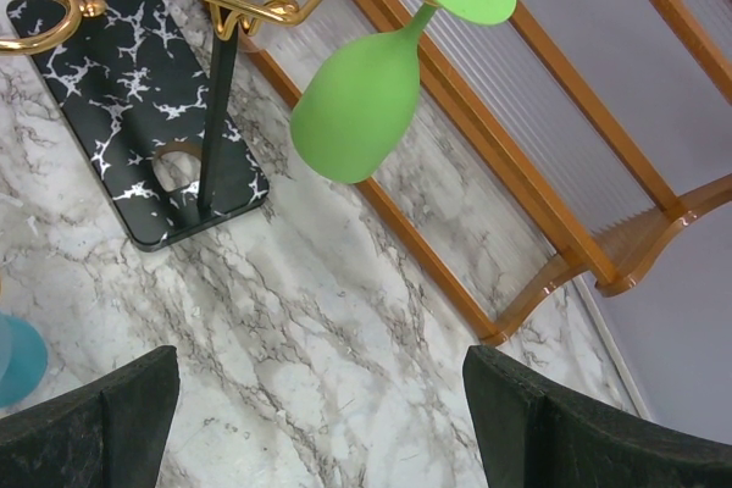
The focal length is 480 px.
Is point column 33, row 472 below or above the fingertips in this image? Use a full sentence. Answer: Point column 33, row 472 appears below the fingertips in the image.
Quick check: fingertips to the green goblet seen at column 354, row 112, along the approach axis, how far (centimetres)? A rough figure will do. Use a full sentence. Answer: Counting only the direction the gripper points, the green goblet seen at column 354, row 112 is ahead of the jaw tips by 22 cm.
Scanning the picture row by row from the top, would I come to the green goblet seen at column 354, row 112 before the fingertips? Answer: Yes.
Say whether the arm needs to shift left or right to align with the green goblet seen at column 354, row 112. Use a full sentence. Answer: The lateral correction needed for the green goblet seen at column 354, row 112 is to the right.
